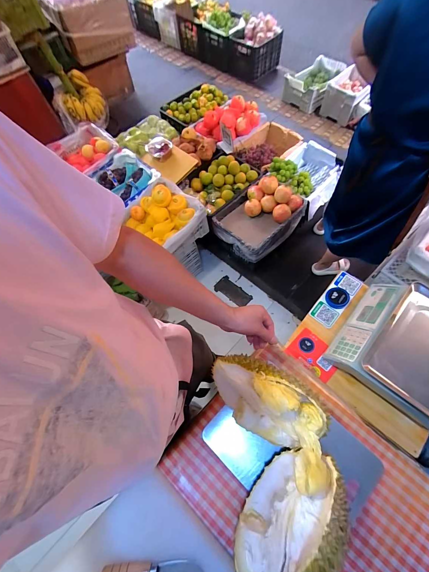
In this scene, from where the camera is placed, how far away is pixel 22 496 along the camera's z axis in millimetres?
207

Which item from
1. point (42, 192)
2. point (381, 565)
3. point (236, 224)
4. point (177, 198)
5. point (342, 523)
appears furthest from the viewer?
point (236, 224)

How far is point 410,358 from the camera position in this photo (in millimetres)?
658

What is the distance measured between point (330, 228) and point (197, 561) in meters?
1.457

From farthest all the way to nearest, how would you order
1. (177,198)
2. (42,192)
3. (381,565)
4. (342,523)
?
(177,198), (381,565), (342,523), (42,192)

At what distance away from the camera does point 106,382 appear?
0.268m

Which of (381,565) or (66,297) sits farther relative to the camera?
(381,565)

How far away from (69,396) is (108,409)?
0.064 meters

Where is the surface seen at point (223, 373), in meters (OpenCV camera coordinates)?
(0.022, 0.184, 0.500)

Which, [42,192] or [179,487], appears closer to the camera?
[42,192]

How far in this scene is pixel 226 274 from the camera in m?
1.757

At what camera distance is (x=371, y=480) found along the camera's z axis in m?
0.465

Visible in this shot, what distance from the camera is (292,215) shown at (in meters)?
1.452

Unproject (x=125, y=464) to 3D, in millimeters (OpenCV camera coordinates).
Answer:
(-121, 249, 338)

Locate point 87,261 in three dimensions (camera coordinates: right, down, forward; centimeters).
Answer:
(-13.6, -2.5, 28.6)

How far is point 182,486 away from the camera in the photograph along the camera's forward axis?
0.499m

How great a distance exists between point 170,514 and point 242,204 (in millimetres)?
1461

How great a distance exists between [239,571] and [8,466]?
0.420 meters

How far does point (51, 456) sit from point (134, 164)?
1674 mm

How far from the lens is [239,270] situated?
1.730 metres

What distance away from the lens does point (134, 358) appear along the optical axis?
0.306m

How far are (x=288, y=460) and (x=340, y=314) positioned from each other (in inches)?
20.61
